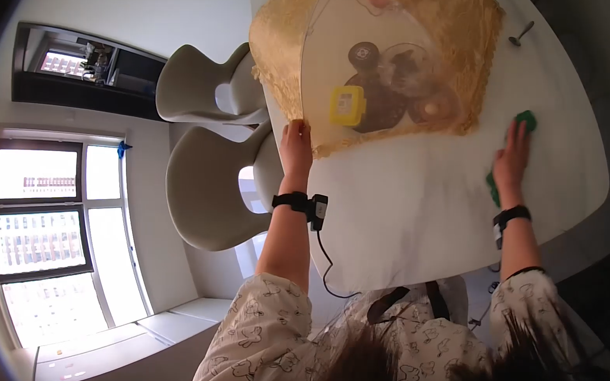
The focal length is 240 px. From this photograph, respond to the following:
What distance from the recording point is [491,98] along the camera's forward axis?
0.38 meters

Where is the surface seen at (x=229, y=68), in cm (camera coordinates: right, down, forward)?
(-45.4, -69.4, 119.7)

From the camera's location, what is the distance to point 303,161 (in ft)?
1.48

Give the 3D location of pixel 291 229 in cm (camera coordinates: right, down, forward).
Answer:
(-2.3, 6.3, 39.1)

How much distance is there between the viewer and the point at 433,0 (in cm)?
26.2

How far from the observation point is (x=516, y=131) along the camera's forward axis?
1.084 feet

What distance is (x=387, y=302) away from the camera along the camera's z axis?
434 mm

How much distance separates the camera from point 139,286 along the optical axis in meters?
1.58

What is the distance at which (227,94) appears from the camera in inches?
46.72

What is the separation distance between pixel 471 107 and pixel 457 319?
472mm

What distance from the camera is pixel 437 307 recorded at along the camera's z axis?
14.93 inches

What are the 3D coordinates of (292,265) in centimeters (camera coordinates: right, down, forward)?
(-2.2, 11.6, 36.1)

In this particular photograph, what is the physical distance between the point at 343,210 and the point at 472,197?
0.32 m

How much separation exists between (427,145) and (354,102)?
0.599 ft

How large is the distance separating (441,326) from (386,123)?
0.42 metres

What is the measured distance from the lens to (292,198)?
0.41 m

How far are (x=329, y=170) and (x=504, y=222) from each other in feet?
1.56
